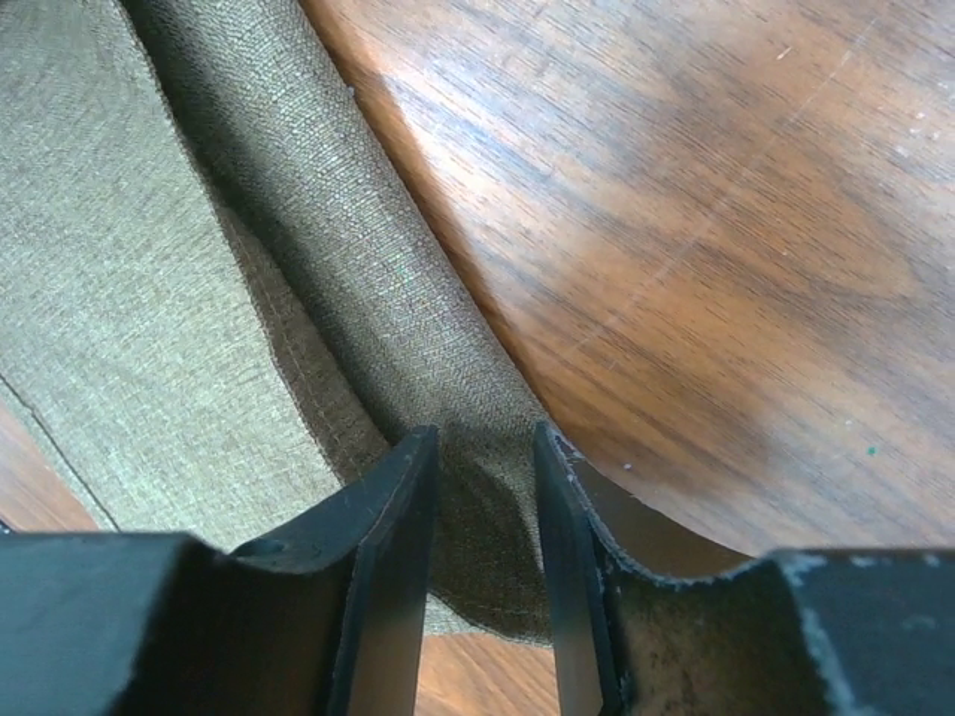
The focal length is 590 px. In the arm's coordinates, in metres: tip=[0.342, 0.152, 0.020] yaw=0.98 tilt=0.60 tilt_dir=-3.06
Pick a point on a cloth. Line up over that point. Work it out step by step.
Cloth: at (236, 312)
Going straight down, the gripper lands at: (488, 432)
Gap right in the picture ≈ -0.082 m
Gap up in the picture ≈ 0.021 m
Picture right, in the arm's axes = (cos(yaw), sin(yaw)) = (cos(0.98), sin(0.98)) = (0.557, 0.830)
Picture up, in the arm's axes = (-sin(yaw), cos(yaw)) = (-0.830, 0.557)
Move = gap right × picture right + gap up × picture up = -0.082 × (0.557, 0.830) + 0.021 × (-0.830, 0.557) = (-0.063, -0.056) m
Target = tip + move = (0.342, 0.152) + (-0.063, -0.056) = (0.279, 0.096) m
Length of the move = √((-0.063)² + (-0.056)²) = 0.084 m
Lined up before the move (within 0.02 m)? 0.084 ≥ 0.02, so no
